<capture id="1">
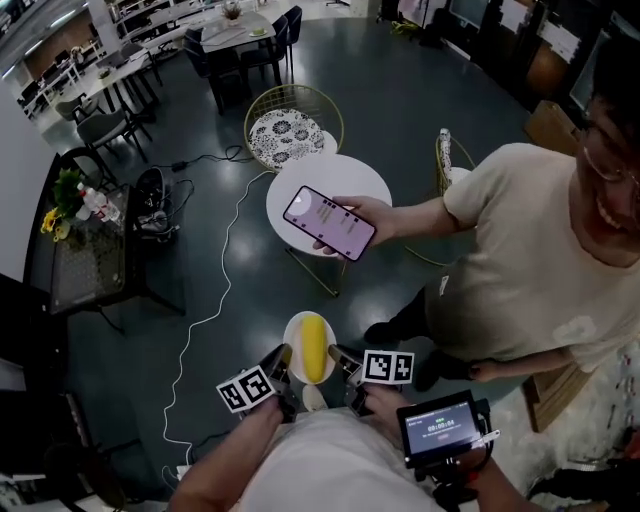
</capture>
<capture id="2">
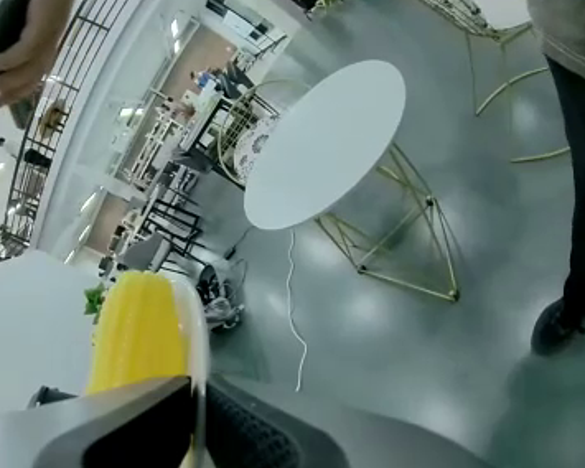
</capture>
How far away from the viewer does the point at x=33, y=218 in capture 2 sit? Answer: 359 cm
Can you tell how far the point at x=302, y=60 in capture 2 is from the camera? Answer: 346 cm
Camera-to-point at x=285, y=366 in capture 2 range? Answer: 114 cm
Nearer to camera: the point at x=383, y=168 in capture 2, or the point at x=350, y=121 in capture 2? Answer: The point at x=350, y=121 in capture 2
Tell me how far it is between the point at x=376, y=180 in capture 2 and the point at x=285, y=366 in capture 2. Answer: 104 cm
